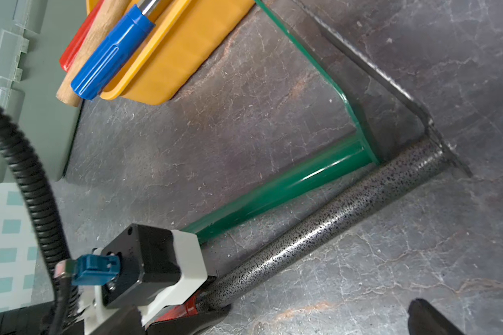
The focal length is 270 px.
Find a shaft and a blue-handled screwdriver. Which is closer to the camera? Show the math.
Shaft: at (424, 159), depth ≈ 15.1 cm
Blue-handled screwdriver: at (125, 38), depth ≈ 27.6 cm
Comparison: 15.1 < 27.6
Closer to the camera: shaft
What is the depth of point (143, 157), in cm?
37.7
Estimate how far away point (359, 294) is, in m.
0.188
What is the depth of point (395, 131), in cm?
18.7
